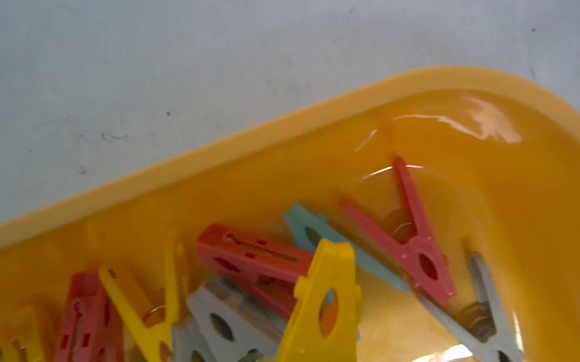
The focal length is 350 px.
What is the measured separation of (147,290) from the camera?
146 millimetres

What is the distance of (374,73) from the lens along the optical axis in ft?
0.448

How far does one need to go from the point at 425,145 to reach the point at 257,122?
6.8cm

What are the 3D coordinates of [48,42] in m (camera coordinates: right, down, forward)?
(-0.093, -0.050, 0.154)

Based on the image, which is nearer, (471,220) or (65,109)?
(471,220)

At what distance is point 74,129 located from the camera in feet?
0.501

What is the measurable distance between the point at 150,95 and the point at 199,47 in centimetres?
2.6

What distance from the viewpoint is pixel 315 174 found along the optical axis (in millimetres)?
138

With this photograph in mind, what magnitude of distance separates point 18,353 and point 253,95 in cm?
12.3

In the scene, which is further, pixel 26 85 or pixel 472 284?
pixel 26 85

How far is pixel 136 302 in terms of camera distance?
14.0cm

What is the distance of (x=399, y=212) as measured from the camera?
134 mm

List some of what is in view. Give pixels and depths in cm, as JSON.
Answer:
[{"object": "yellow clothespin", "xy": [317, 311], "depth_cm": 8.1}]

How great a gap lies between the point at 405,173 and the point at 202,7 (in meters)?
0.100

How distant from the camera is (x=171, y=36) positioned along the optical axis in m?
0.147

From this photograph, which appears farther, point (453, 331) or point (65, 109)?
point (65, 109)

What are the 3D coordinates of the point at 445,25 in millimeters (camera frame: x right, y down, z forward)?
(63, -58, 133)

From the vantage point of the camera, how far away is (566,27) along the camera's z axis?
12.6cm
